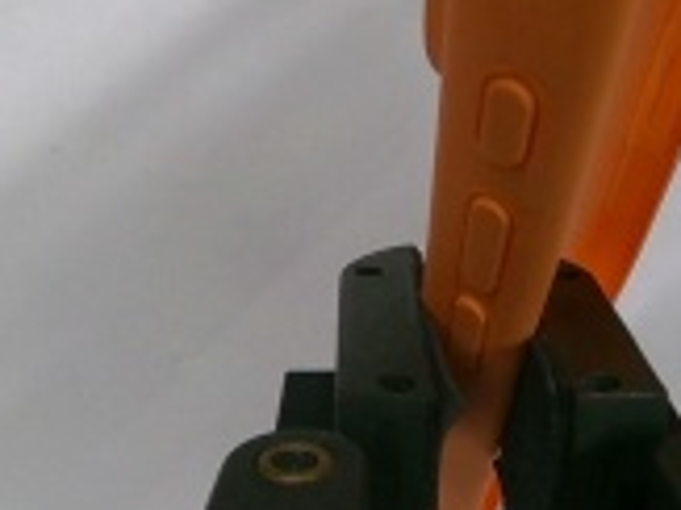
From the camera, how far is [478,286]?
0.288 feet

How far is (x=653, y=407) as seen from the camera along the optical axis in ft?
0.259

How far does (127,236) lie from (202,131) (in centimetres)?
3.5

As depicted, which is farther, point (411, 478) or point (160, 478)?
point (160, 478)

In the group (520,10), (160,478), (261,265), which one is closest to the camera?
(520,10)

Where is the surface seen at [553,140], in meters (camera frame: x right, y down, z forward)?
(0.017, -0.009, 0.072)

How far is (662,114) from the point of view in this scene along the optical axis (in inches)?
5.35

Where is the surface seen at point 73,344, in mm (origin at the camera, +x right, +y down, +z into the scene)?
(-65, 22, 225)

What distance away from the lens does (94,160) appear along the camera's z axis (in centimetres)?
24.2

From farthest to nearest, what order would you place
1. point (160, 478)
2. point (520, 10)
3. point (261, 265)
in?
1. point (261, 265)
2. point (160, 478)
3. point (520, 10)

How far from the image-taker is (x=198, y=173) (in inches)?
9.61

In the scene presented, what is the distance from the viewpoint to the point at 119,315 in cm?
22.9

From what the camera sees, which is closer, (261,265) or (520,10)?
(520,10)

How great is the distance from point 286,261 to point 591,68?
0.574ft

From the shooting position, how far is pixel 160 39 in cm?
25.7

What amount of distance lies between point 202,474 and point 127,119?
9.6cm

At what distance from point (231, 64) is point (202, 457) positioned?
10.8cm

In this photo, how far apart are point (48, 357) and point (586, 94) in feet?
0.597

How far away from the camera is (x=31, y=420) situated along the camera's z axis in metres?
0.217

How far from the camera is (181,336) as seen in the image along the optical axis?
9.00 inches

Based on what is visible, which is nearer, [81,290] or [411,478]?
[411,478]

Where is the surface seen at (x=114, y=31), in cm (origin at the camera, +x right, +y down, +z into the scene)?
(-6.0, -6.0, 25.6)

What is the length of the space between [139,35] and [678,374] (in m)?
0.173
